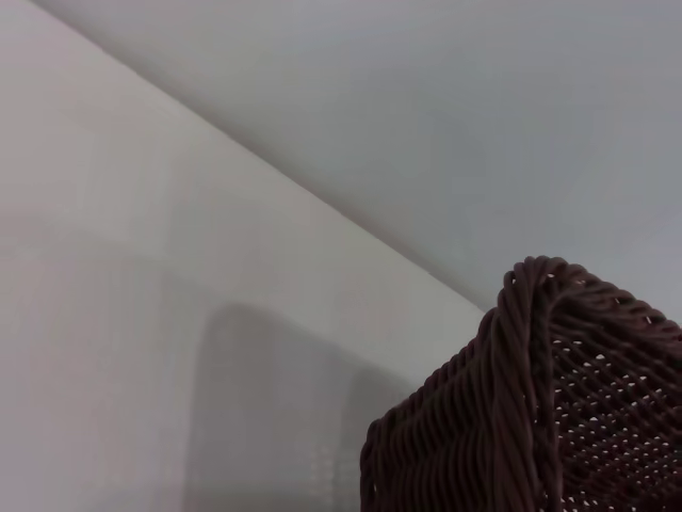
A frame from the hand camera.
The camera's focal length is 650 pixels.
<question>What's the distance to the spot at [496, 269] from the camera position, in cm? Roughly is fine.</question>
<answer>51 cm</answer>
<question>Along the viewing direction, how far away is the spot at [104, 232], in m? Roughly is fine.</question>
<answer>0.29 m</answer>
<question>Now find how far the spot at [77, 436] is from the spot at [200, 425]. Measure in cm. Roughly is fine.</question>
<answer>5 cm</answer>
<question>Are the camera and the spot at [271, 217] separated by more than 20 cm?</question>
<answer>yep</answer>
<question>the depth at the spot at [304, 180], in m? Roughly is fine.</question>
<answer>0.45 m</answer>
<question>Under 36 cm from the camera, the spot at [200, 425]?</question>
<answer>yep</answer>
